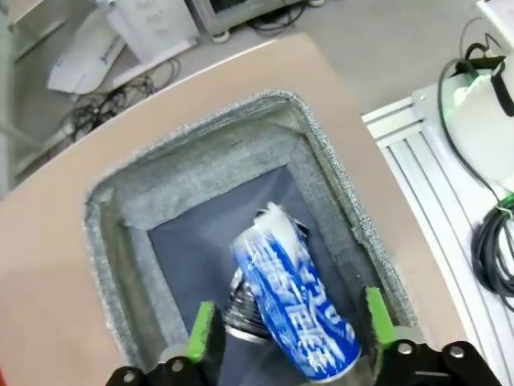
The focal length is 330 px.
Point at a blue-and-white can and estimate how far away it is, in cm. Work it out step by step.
Location: (301, 318)
Opposite edges: (253, 225), (337, 378)
Span in the image = √((337 - 253)² + (378 - 225)²) = 175 px
True span ≈ 13.7 cm
Depth = focal length · true span / span in the image = 330 · 13.7 / 175 = 25.8 cm
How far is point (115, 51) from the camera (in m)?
1.42
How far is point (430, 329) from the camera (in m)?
0.29
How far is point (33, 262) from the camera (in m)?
0.36
